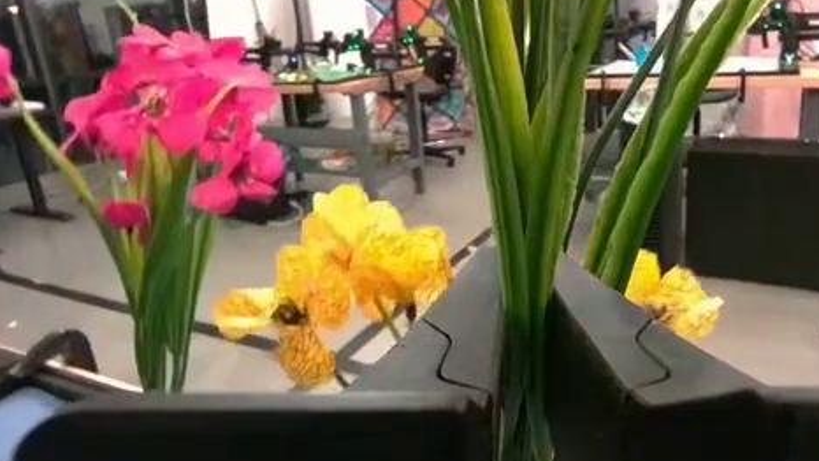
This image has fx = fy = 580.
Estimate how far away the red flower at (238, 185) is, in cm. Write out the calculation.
True size ≈ 3.4 cm
Edges: (217, 212), (273, 144)
Apparent size = √((273 − 217)² + (212 − 144)²) = 88 px
Depth = focal length × true size / apparent size = 580 × 3.4 / 88 = 22.4 cm
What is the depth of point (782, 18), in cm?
276.1
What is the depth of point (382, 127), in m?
3.748
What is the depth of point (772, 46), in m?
2.825
